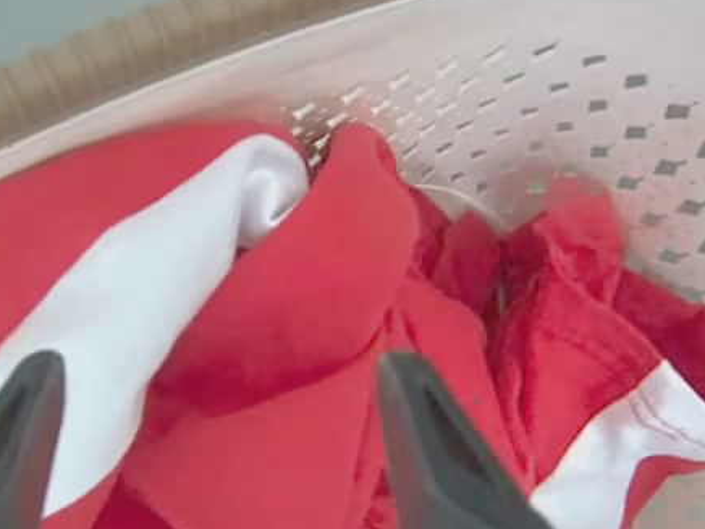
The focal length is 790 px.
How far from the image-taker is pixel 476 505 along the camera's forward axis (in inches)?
3.10

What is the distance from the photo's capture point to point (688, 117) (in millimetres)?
211

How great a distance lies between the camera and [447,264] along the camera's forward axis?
0.230m

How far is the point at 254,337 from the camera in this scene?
15.2 cm

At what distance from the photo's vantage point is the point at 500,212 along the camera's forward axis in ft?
0.795

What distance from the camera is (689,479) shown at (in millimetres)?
252

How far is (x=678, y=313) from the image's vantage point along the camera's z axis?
229mm

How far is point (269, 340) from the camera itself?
15.2cm

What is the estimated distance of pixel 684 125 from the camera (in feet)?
0.696
